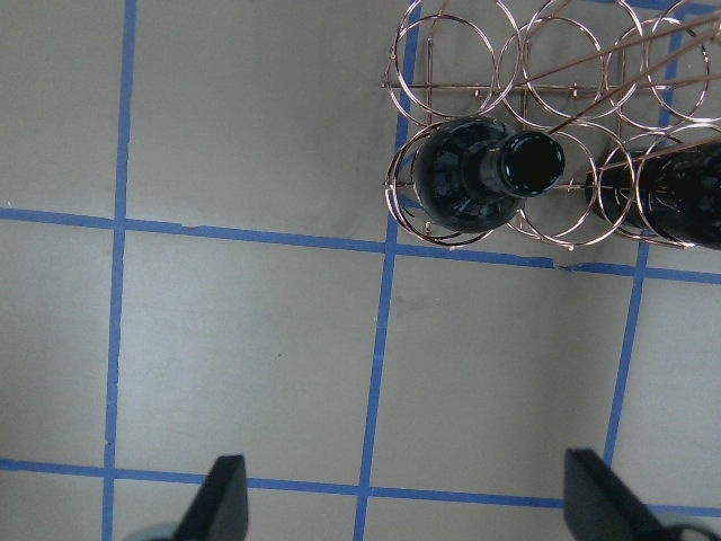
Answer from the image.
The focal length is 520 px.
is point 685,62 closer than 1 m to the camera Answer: yes
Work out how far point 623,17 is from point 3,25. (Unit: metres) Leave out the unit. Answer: 0.538
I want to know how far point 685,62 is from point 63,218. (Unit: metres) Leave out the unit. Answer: 0.576
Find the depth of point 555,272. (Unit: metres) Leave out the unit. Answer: 0.488
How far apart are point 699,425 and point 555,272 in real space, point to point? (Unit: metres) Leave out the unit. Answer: 0.217
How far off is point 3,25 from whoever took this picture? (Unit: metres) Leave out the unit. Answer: 0.439
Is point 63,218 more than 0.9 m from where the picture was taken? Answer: no
